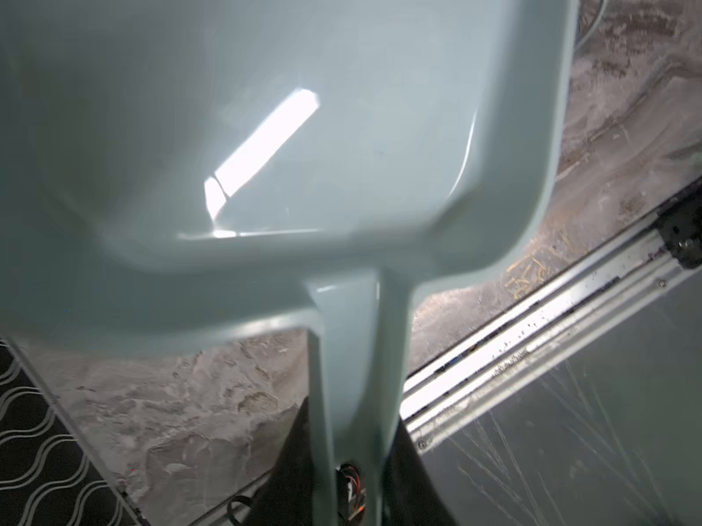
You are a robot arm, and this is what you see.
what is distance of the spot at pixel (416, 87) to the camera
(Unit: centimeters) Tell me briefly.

In camera coordinates, the spot at pixel (416, 87) has a depth of 6.9 cm.

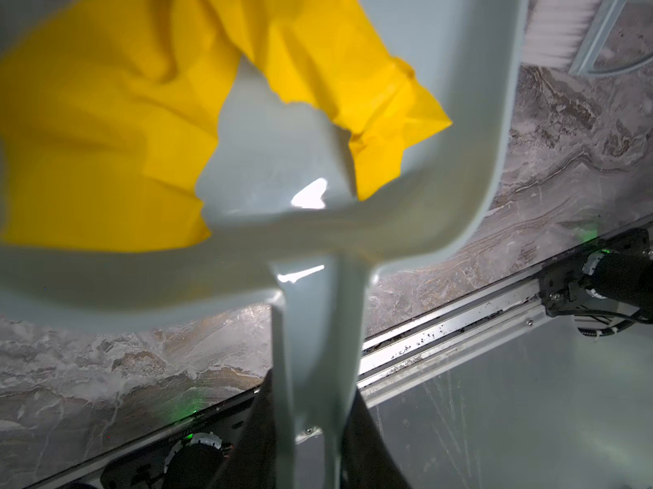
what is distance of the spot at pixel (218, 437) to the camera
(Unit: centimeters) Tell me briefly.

In camera coordinates, the spot at pixel (218, 437) has a depth of 32.6 cm.

